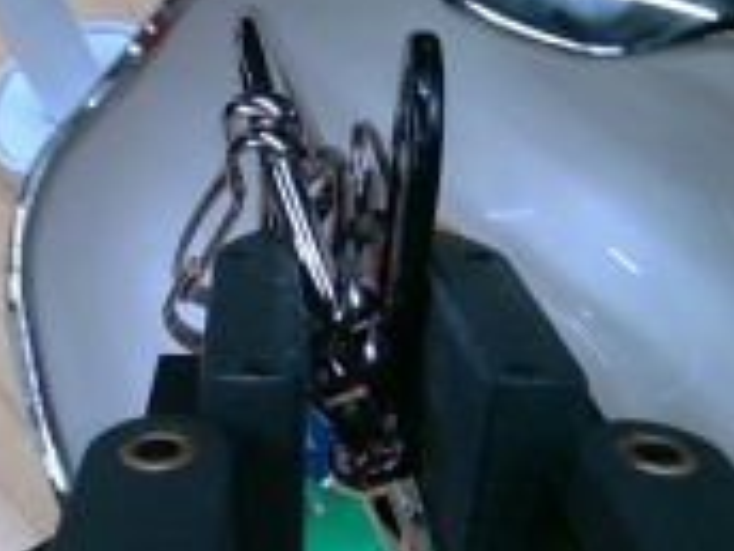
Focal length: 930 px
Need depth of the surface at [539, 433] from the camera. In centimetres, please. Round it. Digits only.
8
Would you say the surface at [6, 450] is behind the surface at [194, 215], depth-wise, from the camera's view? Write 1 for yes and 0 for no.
1
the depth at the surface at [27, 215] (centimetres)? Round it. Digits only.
15
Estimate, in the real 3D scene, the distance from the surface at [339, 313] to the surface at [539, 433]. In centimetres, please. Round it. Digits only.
3
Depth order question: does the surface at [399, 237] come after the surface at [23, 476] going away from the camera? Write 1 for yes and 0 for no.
0
